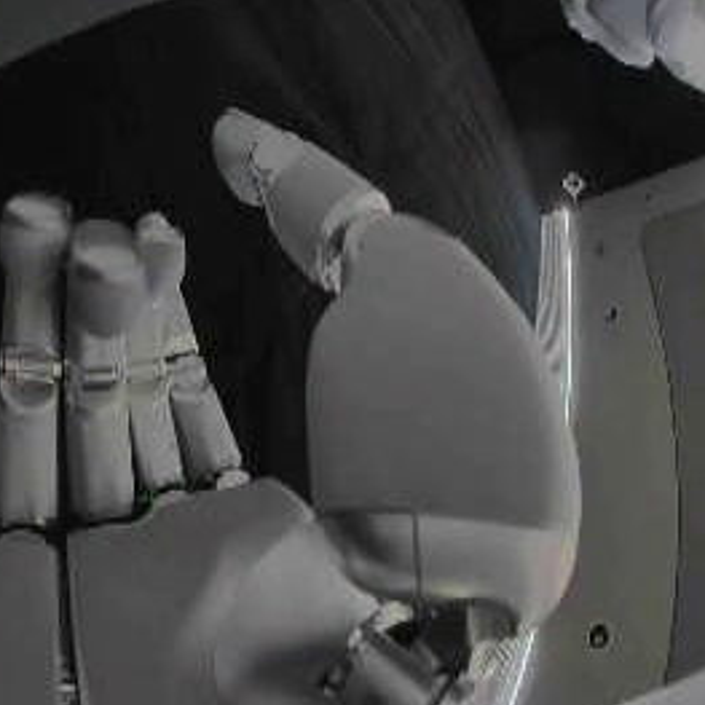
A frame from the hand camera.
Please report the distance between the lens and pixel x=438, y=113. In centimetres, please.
157
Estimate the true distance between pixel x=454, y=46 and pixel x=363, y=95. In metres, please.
1.26
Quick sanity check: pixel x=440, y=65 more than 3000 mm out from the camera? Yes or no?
no
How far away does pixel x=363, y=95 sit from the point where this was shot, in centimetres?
109
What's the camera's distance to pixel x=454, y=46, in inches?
74
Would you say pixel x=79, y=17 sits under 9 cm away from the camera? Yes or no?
no
